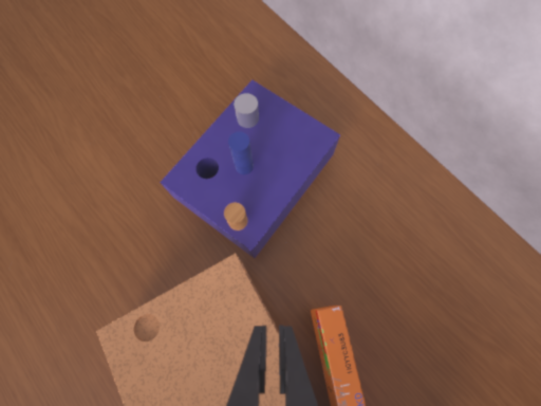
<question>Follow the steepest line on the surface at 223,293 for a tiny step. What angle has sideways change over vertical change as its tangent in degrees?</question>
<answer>about 90°</answer>
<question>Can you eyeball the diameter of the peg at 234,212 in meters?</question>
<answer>about 0.017 m</answer>
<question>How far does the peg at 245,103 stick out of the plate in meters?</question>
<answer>about 0.024 m</answer>
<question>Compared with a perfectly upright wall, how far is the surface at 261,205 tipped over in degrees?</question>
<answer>about 90°</answer>
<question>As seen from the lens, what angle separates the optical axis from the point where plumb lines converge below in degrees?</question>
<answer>about 18°</answer>
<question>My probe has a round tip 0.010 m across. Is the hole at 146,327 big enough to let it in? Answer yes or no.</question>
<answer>yes</answer>
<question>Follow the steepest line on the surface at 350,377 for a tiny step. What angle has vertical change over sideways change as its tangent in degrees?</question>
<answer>about 0°</answer>
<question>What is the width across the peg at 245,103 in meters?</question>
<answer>about 0.022 m</answer>
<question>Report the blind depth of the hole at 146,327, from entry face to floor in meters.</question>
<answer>about 0.004 m</answer>
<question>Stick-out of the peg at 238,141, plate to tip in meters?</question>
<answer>about 0.049 m</answer>
